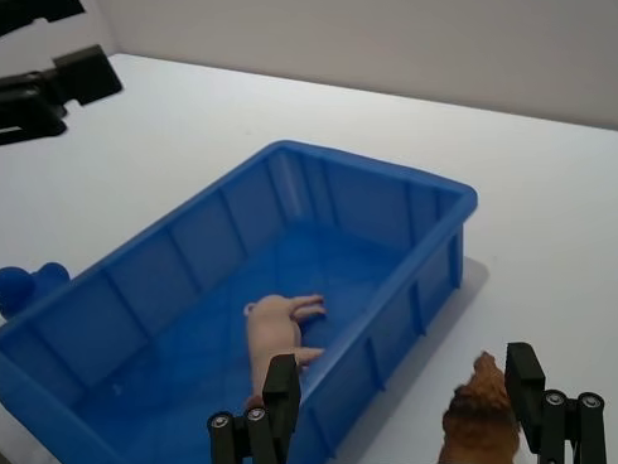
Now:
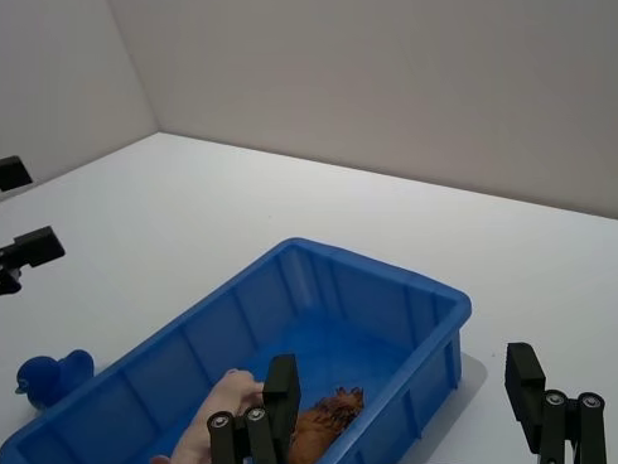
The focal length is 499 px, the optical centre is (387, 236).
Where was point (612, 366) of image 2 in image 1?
[615, 264]
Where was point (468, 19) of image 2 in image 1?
out of view
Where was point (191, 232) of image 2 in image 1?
[166, 150]
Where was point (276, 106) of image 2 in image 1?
[253, 19]
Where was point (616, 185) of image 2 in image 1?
[614, 95]
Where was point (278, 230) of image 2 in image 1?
[260, 146]
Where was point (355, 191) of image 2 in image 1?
[340, 107]
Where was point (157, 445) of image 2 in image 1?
[145, 351]
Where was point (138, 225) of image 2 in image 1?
[107, 144]
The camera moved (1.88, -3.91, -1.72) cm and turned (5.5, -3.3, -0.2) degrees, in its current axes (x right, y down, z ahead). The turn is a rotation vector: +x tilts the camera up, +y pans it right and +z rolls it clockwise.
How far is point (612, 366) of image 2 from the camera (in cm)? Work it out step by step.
Match in image 1: (615, 264)
Lens distortion: small
With the camera's turn undone = (615, 264) rotated by (-5.5, 3.3, 0.2) degrees = (653, 315)
Disparity in y = 315 − 366 = -51 px
Pixels from centre = 315 − 236 = 79 px
Depth = (focal length × move down − pixels from centre × move ahead) / disparity = (499 × (-3.91) − 79 × (-1.72)) / (-51) = (-1951.09 − (-135.88)) / (-51) = -1815.21 / (-51) = 35.6 cm
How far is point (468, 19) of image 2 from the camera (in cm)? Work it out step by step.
Match in image 1: out of view, so can't triangulate
Depth by eye ≈ 48.1 cm
